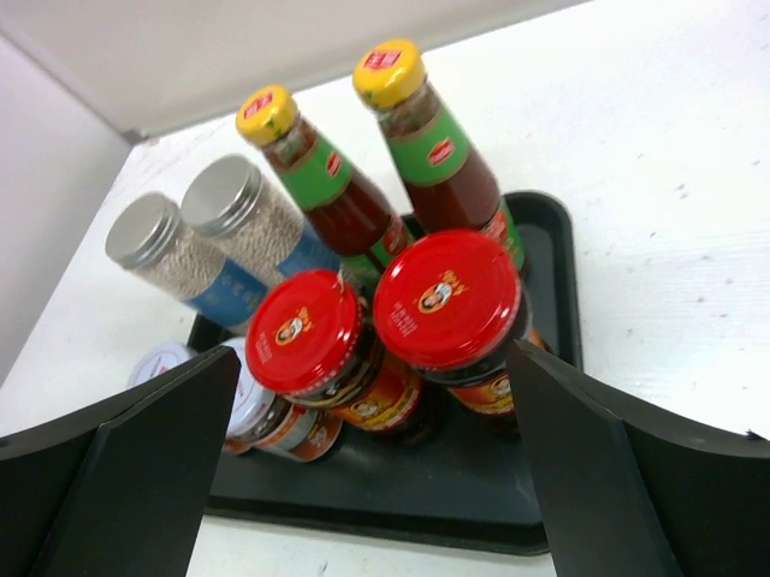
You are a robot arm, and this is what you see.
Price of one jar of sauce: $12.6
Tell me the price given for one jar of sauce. $12.6
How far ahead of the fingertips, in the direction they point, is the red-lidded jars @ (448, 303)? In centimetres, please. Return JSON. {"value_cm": 4}
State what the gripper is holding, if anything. Nothing; it appears to be open and empty
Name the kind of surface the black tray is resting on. A white, speckled surface
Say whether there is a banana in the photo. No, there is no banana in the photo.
